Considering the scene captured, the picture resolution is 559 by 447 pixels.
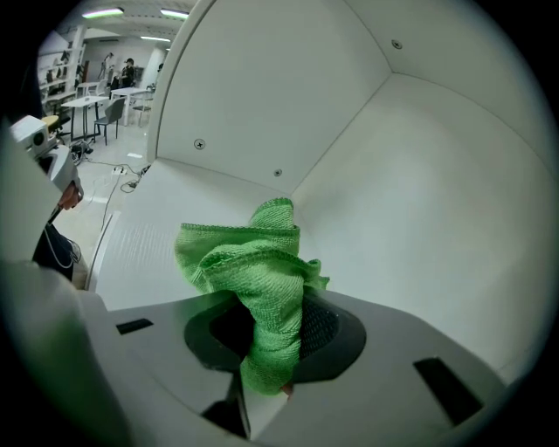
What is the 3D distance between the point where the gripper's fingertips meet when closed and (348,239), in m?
0.121

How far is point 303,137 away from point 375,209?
0.147 meters

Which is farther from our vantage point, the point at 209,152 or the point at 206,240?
the point at 209,152

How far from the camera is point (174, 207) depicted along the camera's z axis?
0.380 feet

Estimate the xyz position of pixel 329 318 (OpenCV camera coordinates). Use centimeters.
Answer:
(2.8, 5.5, 6.1)

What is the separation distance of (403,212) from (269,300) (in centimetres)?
16.1

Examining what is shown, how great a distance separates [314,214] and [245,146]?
0.498ft

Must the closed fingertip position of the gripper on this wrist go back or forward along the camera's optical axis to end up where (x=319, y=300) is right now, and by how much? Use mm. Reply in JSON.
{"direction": "back", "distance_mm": 33}

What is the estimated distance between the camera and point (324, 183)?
209 mm

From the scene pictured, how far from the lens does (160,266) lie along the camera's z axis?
8.1cm

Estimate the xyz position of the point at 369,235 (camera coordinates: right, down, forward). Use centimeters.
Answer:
(11.2, 1.8, 14.5)

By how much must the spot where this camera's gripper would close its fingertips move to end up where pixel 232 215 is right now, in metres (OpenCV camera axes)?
(-0.051, -0.060, 0.051)

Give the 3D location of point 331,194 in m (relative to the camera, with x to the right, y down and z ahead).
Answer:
(0.081, -0.041, 0.197)

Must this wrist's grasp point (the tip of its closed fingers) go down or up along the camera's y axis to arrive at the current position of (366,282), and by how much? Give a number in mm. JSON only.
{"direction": "down", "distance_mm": 24}

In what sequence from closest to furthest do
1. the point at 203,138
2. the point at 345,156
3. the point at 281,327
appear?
the point at 281,327, the point at 203,138, the point at 345,156

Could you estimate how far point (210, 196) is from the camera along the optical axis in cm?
15.2

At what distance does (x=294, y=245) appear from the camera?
0.094m

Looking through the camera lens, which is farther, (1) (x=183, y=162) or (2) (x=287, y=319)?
(1) (x=183, y=162)

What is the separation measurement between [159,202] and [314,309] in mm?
168

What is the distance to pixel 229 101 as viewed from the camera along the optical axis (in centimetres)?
11.9

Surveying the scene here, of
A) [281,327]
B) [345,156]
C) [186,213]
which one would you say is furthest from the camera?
[345,156]

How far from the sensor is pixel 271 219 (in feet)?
0.308

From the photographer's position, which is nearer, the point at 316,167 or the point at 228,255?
the point at 228,255

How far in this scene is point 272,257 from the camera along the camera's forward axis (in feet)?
0.252

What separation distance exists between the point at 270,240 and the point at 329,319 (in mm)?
60

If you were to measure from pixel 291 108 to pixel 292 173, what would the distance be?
10.5 cm

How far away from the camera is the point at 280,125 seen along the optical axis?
6.30 inches
